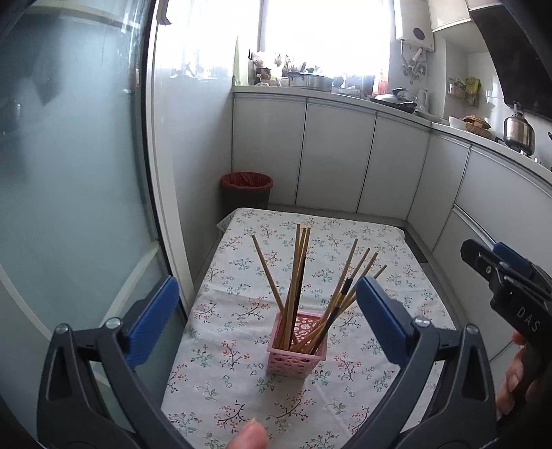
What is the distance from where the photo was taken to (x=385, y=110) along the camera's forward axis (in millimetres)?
929

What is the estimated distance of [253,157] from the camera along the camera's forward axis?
1.172m

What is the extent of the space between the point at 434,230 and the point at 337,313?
108.4 cm

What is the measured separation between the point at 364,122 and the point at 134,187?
1130 millimetres

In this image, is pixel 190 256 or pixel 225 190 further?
pixel 225 190

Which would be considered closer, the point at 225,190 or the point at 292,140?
the point at 225,190

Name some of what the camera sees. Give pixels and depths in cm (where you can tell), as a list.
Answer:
- glass door (69,155)
- floral tablecloth (242,366): 28.5 cm
- pink perforated basket (297,349)

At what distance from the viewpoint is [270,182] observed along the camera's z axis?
3.410ft

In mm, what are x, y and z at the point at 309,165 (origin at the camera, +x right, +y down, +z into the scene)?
(239, -295, 1156)

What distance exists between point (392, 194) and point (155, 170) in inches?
51.41

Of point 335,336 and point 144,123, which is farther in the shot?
point 335,336

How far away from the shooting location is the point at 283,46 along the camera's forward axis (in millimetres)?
1308

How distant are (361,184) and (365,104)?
471mm

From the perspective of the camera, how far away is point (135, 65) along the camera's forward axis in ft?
0.638

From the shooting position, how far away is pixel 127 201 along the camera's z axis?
0.262 m

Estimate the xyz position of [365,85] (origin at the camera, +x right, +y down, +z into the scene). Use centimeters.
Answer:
(77.6, -103.4, 130.2)

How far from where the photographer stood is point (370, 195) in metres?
1.194

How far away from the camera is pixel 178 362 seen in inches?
10.66
